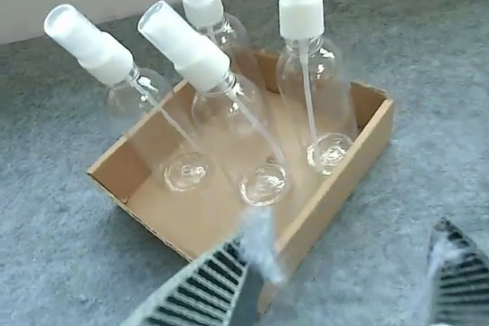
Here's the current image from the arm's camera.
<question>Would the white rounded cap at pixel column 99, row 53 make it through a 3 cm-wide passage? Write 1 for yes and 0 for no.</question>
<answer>1</answer>
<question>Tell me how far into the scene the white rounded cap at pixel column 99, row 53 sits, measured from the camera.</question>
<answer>About 20.6 cm</answer>
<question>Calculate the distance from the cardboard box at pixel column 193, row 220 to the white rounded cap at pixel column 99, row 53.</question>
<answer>About 12.8 cm</answer>
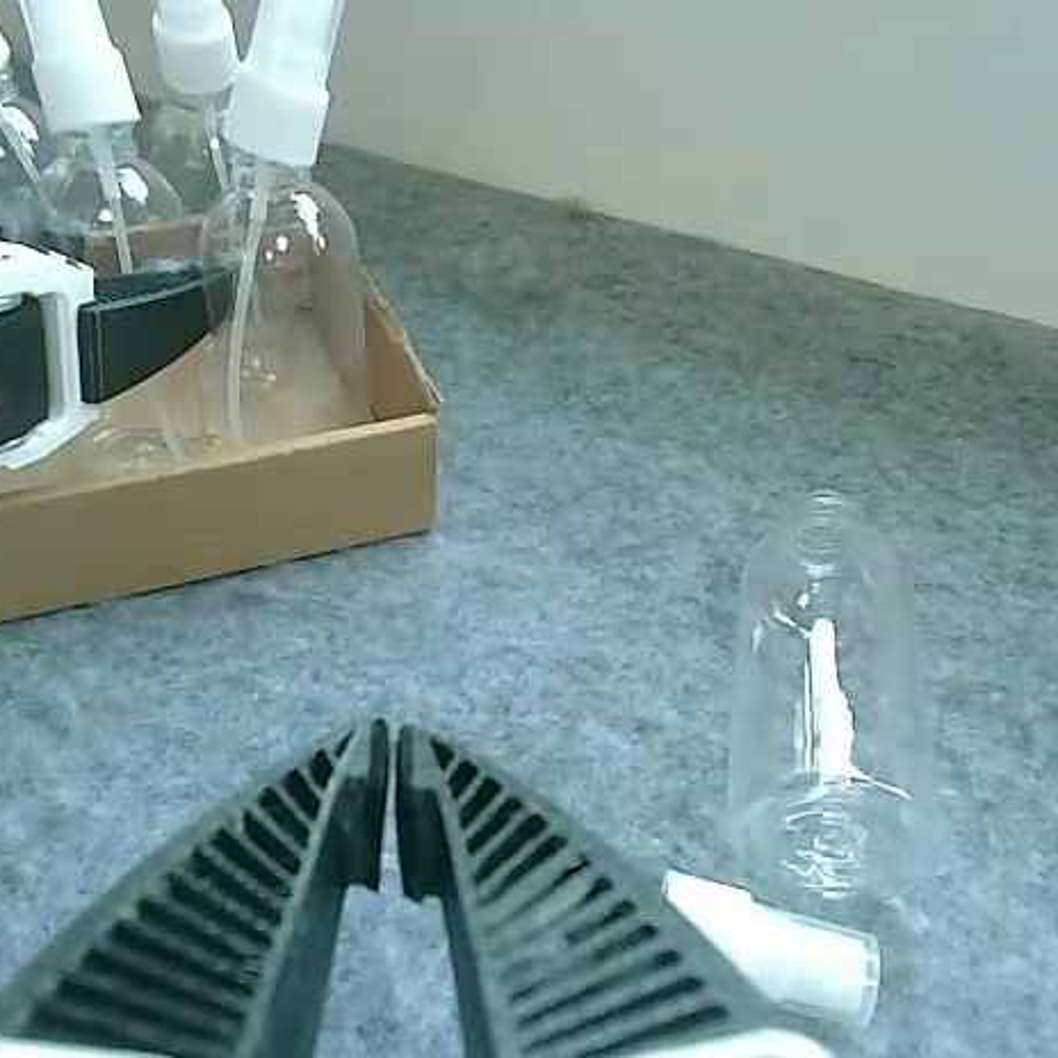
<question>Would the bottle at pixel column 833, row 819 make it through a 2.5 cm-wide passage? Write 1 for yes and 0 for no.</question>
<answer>0</answer>
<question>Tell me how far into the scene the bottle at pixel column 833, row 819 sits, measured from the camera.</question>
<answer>About 23.1 cm</answer>
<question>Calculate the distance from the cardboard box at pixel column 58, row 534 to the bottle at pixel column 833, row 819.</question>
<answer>About 19.8 cm</answer>
